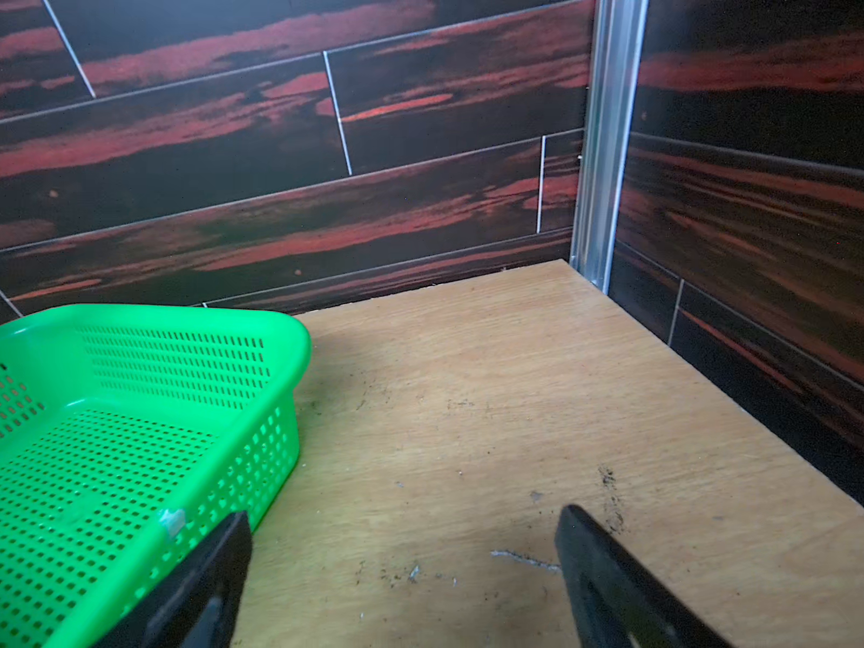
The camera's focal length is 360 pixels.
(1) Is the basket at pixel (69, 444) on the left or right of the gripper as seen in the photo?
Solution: Left
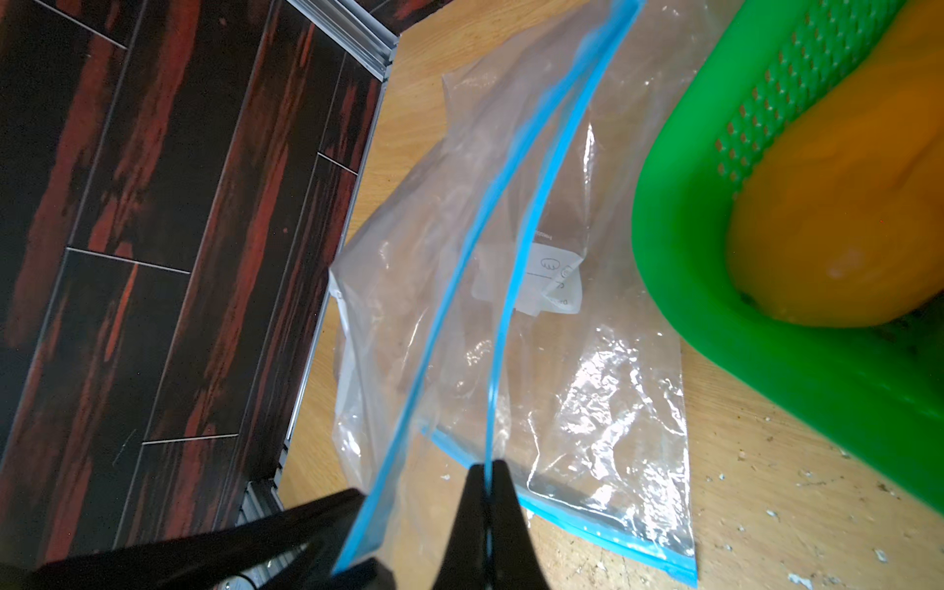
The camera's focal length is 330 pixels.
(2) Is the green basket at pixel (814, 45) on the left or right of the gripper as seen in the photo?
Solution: Right
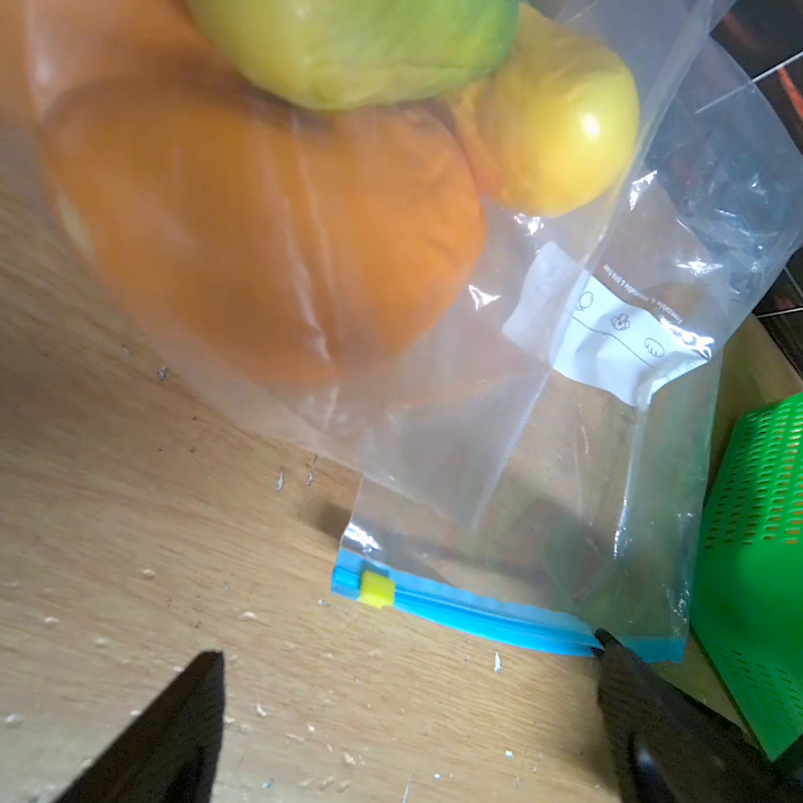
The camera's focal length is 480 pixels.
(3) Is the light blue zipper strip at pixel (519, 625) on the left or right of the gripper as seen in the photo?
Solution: Right
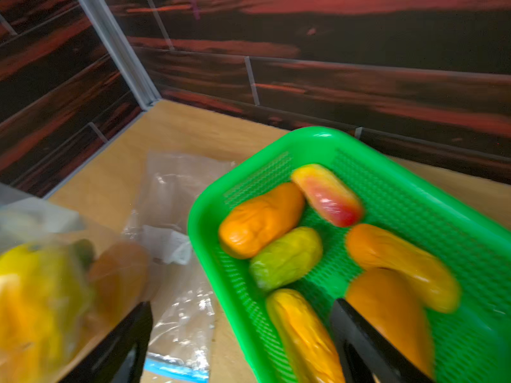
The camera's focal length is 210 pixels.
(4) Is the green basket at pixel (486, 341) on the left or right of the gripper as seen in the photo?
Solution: Right
